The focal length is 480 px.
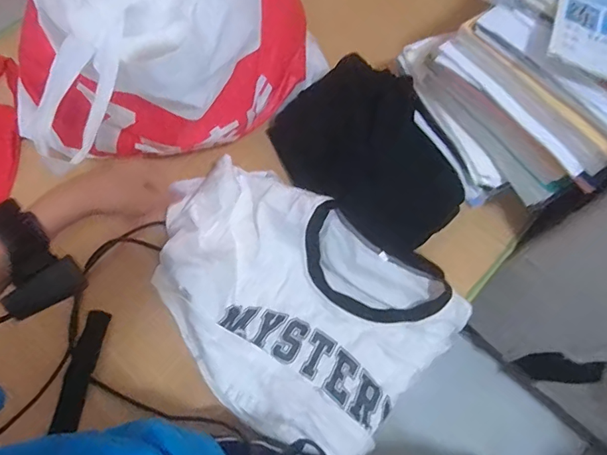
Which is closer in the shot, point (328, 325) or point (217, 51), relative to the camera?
point (217, 51)

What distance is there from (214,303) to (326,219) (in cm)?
17.1

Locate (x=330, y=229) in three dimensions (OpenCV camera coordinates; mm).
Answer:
(32, 2, 613)

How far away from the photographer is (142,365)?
0.58 meters

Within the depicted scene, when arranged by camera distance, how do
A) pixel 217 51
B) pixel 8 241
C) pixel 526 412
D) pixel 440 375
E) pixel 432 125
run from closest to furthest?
pixel 8 241 < pixel 217 51 < pixel 432 125 < pixel 526 412 < pixel 440 375

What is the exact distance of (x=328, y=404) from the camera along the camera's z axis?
585mm

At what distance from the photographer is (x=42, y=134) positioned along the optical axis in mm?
430

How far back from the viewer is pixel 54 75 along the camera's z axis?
409 mm

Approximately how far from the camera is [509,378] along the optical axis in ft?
3.44

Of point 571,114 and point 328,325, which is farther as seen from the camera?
point 328,325

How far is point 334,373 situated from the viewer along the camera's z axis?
0.60 meters

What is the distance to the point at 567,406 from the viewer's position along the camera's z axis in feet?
3.08

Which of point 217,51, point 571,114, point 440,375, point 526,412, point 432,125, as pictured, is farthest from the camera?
point 440,375

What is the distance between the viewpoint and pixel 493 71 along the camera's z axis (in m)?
0.55

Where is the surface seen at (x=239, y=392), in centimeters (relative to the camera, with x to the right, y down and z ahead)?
(-7.6, 19.2, 56.6)

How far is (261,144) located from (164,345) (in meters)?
0.31

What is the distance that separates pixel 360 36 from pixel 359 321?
1.887 feet

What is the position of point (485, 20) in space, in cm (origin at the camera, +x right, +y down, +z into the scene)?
(20.2, -23.2, 55.8)

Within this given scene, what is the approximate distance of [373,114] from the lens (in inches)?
24.89

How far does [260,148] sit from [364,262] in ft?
0.77

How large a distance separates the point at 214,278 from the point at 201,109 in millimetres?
198

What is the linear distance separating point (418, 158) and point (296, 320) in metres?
0.26

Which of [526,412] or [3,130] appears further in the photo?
[526,412]
